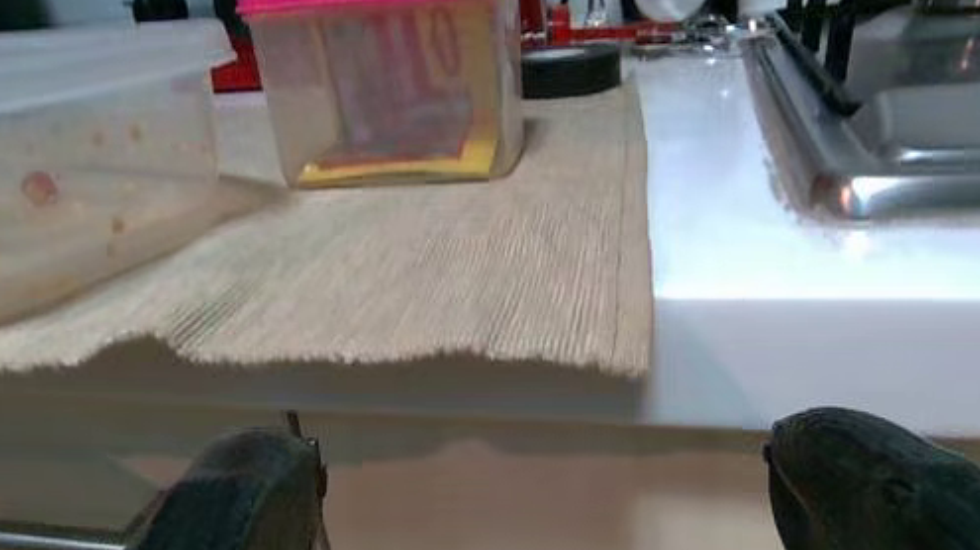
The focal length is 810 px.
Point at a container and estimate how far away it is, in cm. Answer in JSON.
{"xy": [391, 70], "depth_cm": 28.0}
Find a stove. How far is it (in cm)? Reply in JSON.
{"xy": [878, 101], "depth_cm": 25.3}
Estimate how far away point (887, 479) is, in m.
0.076
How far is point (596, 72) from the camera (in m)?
0.421
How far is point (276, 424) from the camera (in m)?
0.251
